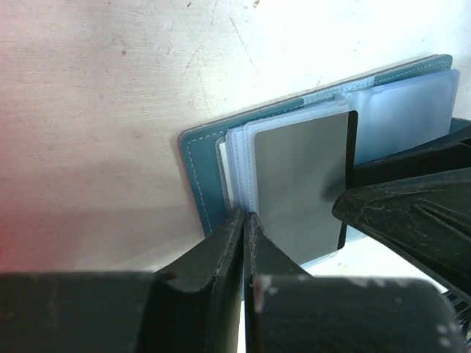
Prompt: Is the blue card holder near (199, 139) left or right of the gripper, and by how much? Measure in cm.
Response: It's 1.8 cm left.

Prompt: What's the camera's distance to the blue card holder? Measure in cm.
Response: 12.9 cm.

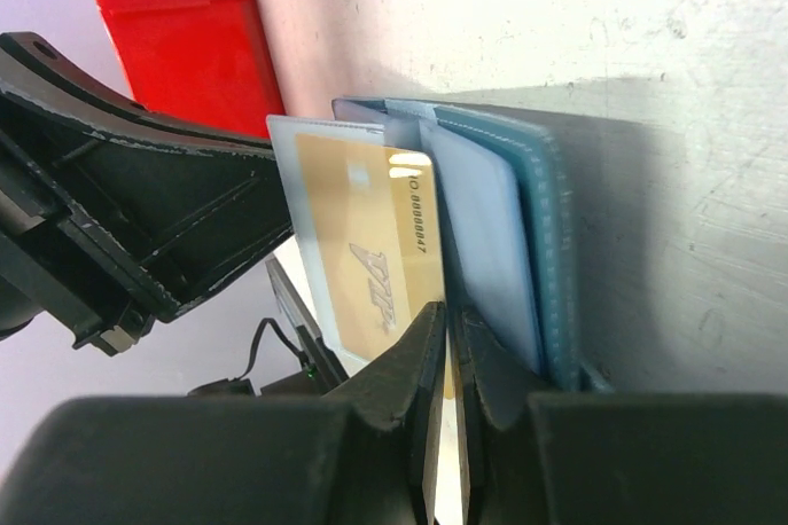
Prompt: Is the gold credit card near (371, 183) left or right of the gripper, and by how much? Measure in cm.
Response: It's 2.2 cm left.

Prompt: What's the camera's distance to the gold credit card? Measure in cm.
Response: 14.2 cm.

